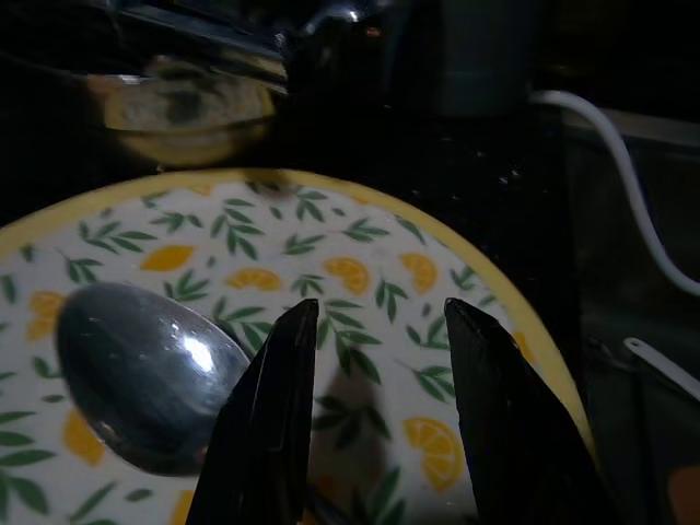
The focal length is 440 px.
State how much farther from the camera the plate located at (361, 246) is than the big metal spoon located at (149, 371). Use millimeters. Leave out the unit. 55
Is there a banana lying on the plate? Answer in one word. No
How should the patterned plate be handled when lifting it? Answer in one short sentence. Keep it level and grip it firmly by the rim so nothing slides off.
Of the spot at pixel (238, 299) and the spot at pixel (447, 166), which is a longer way from the camera? spot at pixel (447, 166)
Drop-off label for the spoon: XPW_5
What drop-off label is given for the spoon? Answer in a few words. XPW_5
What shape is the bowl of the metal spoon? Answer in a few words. A rounded oval
